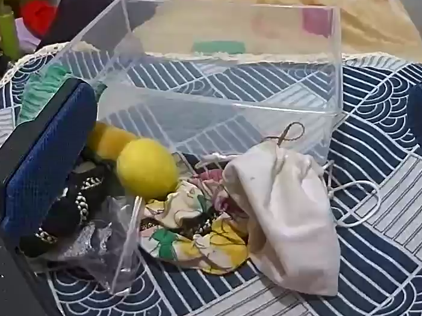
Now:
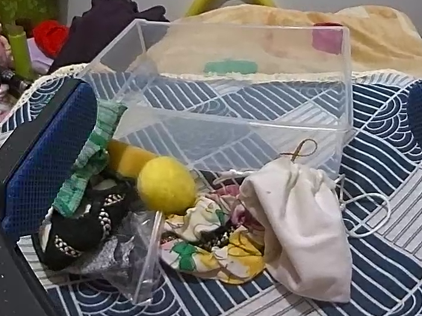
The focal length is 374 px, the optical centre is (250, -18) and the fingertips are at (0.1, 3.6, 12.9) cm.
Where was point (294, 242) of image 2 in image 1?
[279, 232]
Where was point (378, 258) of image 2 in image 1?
[368, 250]
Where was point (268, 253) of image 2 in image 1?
[252, 243]
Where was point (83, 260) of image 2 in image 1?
[60, 246]
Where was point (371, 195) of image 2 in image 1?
[361, 183]
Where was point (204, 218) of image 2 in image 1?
[186, 204]
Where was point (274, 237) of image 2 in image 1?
[258, 226]
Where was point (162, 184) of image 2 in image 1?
[143, 167]
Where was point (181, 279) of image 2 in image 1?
[161, 267]
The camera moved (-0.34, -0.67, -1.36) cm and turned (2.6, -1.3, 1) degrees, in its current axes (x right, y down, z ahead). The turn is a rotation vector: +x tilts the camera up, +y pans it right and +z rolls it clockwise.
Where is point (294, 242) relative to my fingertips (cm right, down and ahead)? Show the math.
Same point in image 1: (279, 232)
Lens distortion: too large to triangulate
Depth by eye ≈ 18.3 cm
Right of the camera ≈ 2.6 cm
Down from the camera ≈ 15.5 cm
Offset = (right, down, depth) - fingertips = (2.6, 15.5, 18.3) - (0.1, 3.6, 12.9) = (2.5, 11.9, 5.4) cm
Would the fingertips close on that exact spot? no
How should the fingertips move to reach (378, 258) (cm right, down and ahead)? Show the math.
Same point in image 1: (368, 250)
Lens distortion: too large to triangulate
Depth by eye ≈ 20.4 cm
Right of the camera ≈ 9.3 cm
Down from the camera ≈ 20.1 cm
Offset = (right, down, depth) - fingertips = (9.3, 20.1, 20.4) - (0.1, 3.6, 12.9) = (9.2, 16.5, 7.5) cm
Would the fingertips close on that exact spot? no
